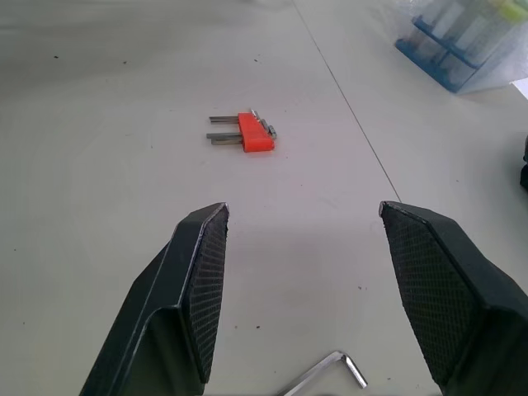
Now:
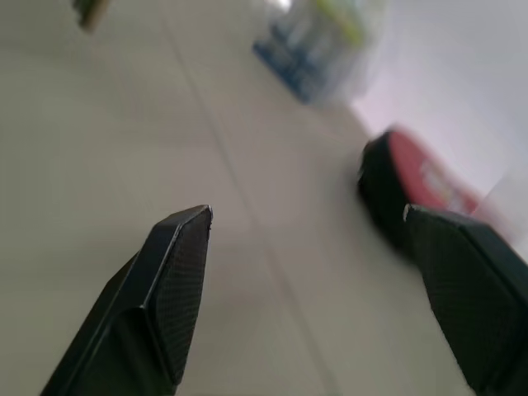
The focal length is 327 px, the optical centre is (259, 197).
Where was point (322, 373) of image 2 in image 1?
hidden
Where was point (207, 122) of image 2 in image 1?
[357, 124]
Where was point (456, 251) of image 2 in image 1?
on the gripper
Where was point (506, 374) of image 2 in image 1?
on the gripper
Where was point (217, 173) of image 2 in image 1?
[368, 170]
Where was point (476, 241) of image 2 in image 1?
on the gripper
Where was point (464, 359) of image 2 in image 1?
on the gripper
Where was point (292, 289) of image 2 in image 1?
hidden
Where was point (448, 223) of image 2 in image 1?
on the gripper
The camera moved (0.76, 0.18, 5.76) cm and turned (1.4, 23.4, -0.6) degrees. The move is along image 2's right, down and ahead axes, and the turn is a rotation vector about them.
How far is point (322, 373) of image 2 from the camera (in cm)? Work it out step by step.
Match in image 1: hidden, so can't triangulate
Depth by eye ≈ 21.8 cm
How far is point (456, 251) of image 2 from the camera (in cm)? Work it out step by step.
Match in image 1: it moves with the camera, so can't triangulate
Depth by eye ≈ 7.4 cm
